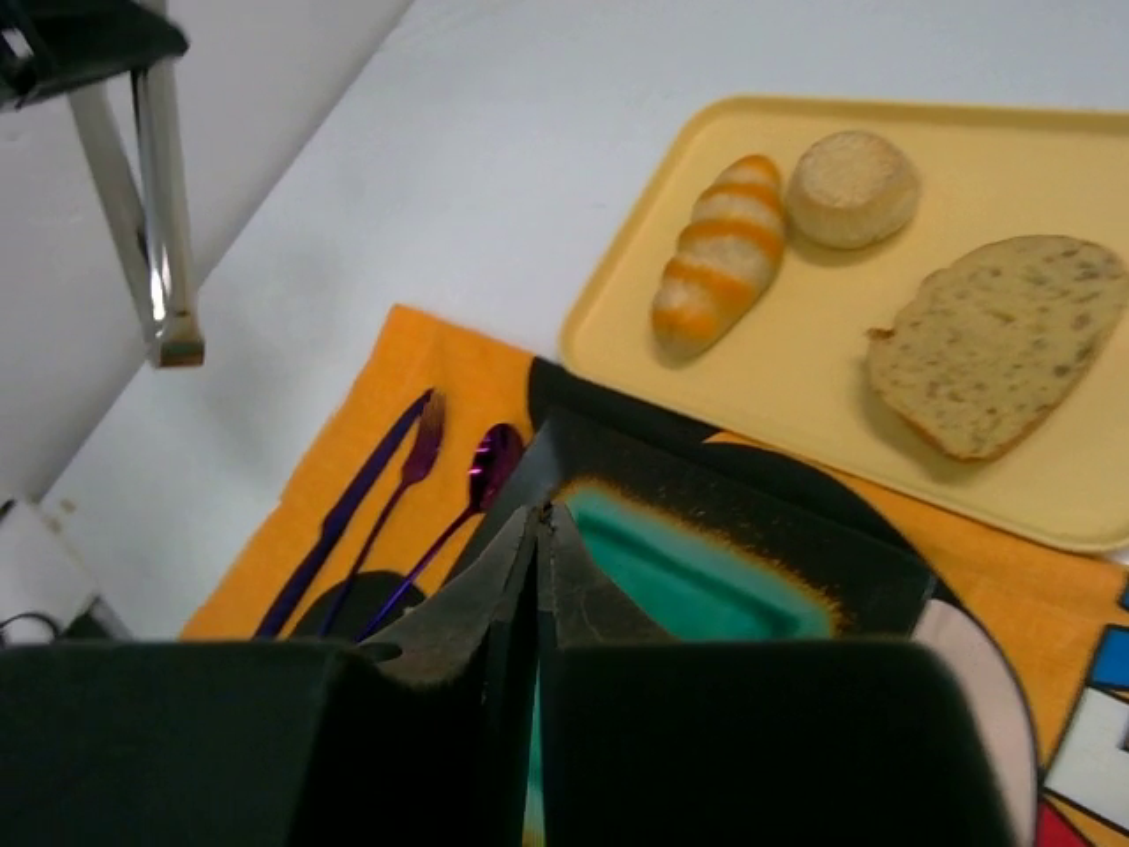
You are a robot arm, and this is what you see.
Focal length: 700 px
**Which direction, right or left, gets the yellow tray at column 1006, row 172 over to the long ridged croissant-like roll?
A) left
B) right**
A)

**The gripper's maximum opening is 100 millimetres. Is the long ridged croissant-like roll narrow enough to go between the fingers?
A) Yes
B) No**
A)

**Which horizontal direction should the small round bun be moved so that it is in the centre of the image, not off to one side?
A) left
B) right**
A)

